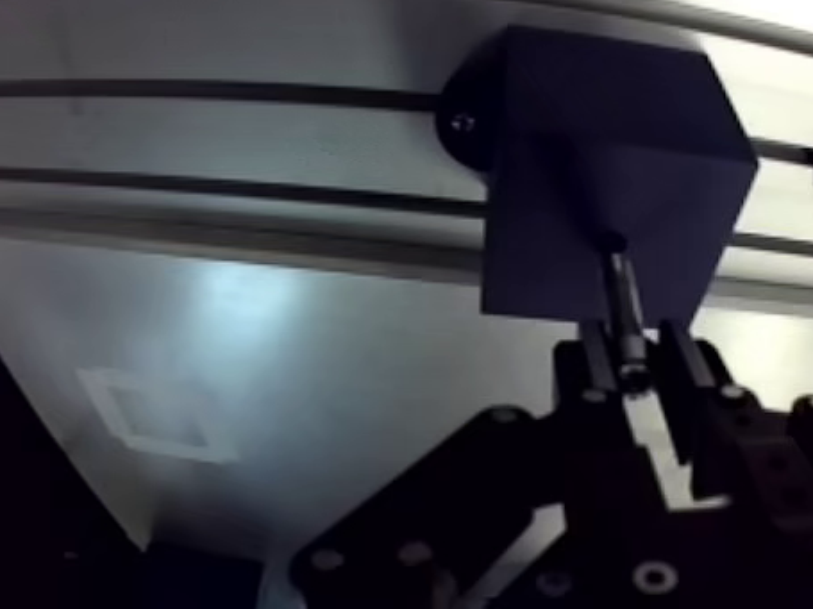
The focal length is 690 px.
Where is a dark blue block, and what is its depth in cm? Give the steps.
Location: (606, 154)
Edge pixels: (490, 172), (750, 183)
Apparent size = √((750 - 490)² + (183 - 172)²) = 260 px
Real size ≈ 7.7 cm
Distance from the camera = focal length · real size / apparent size = 690 · 7.7 / 260 = 20.4 cm
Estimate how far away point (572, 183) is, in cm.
19.4
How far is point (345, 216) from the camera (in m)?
0.294
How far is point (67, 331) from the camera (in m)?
0.337
